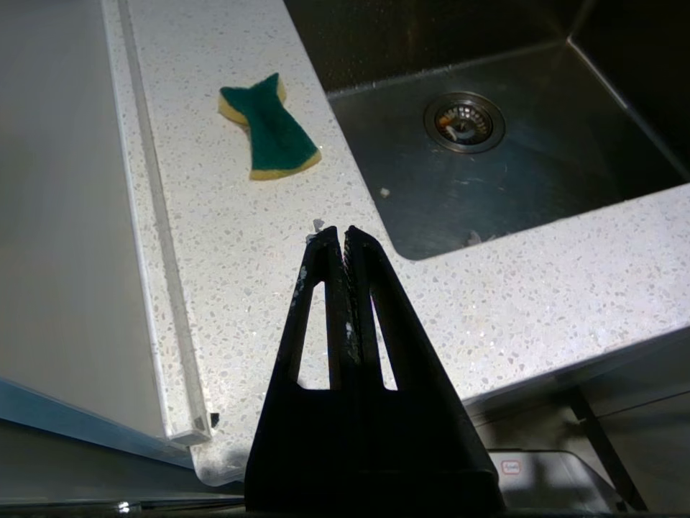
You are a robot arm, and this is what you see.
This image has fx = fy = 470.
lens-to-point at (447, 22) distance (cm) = 64.4
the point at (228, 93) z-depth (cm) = 38.4
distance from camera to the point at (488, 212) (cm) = 60.5
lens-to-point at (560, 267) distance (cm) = 34.2
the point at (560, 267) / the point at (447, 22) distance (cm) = 44.2
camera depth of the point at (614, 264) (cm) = 34.6
